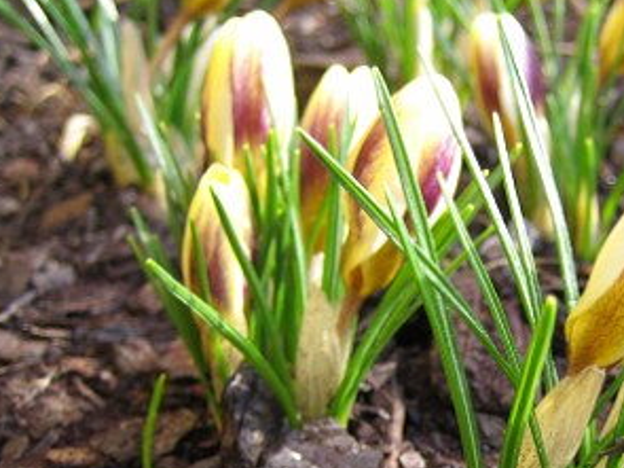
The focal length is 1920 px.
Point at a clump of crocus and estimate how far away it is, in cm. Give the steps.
Pixel: (360, 229)
Edge pixels: (301, 411), (419, 77)
Span in pixels = √((419 - 301)² + (411 - 77)²) = 354 px
Real span ≈ 6.6 cm
Depth = focal length × real span / span in pixels = 1920 × 6.6 / 354 = 35.8 cm
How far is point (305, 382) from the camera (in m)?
0.380
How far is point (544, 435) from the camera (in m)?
0.313
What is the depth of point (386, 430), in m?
0.400
